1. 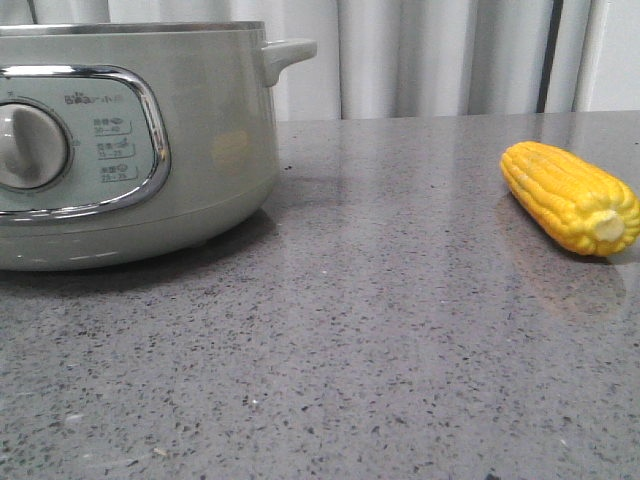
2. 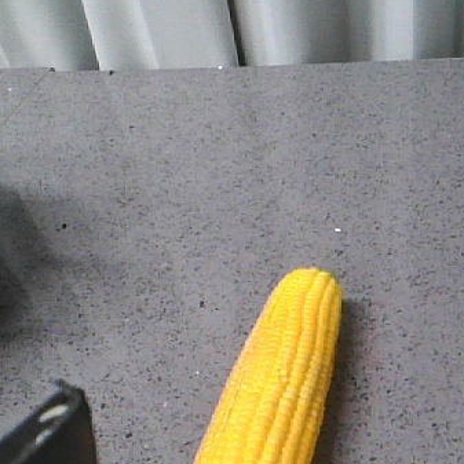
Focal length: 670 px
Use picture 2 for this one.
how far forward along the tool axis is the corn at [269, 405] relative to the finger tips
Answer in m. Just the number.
0.162
